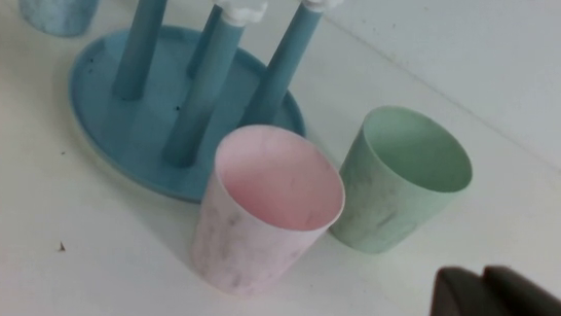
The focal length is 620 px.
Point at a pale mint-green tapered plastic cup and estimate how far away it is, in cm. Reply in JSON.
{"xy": [402, 179], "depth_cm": 38.0}
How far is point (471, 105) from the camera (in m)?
0.642
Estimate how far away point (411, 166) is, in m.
0.454
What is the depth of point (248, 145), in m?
0.371
